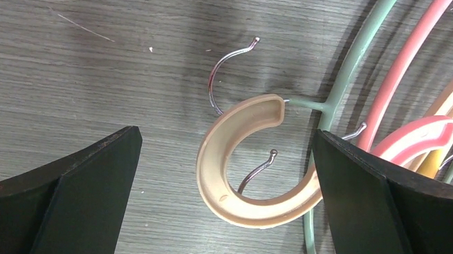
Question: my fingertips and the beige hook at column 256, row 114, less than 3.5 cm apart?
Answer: yes

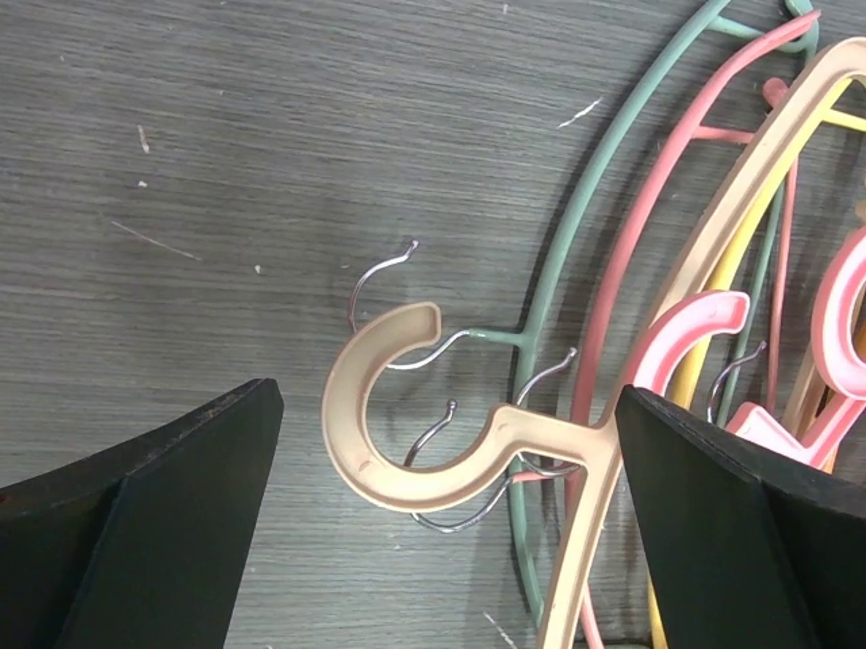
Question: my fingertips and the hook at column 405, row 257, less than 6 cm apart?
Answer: no

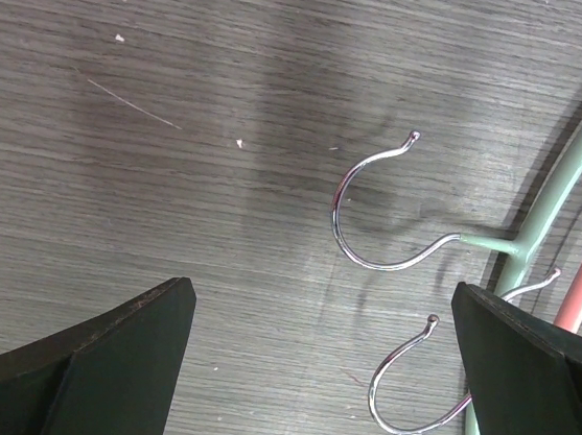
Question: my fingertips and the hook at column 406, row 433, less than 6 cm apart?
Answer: no

